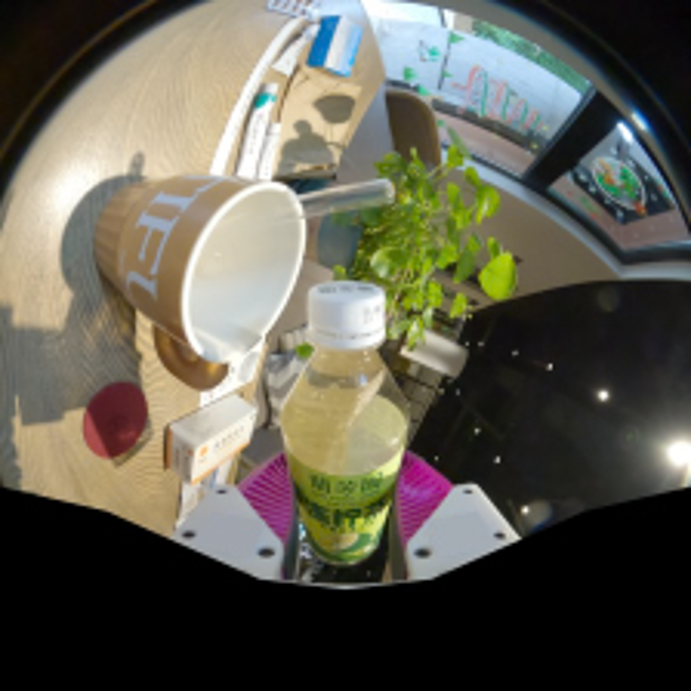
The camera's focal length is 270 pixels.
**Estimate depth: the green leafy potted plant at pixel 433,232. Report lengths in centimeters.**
~28.4 cm

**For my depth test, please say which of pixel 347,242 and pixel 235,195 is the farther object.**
Pixel 347,242

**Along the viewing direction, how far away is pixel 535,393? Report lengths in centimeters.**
~253.8 cm

